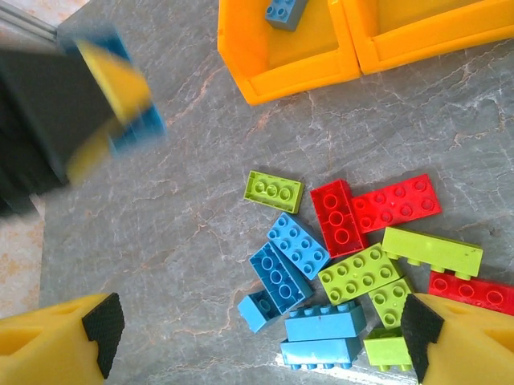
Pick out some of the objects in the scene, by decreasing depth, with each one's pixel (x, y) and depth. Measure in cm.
orange plastic bin: [267, 63]; 35.4 cm
lime green toy brick: [283, 194]; 32.5 cm
red toy brick: [341, 234]; 27.8 cm
lime green toy brick: [358, 274]; 26.4 cm
lime green toy brick: [389, 300]; 24.9 cm
red toy brick: [414, 198]; 24.7 cm
orange plastic bin: [386, 34]; 24.3 cm
lime green toy brick: [385, 349]; 23.6 cm
lime green toy brick: [442, 253]; 22.1 cm
red toy brick: [477, 292]; 21.8 cm

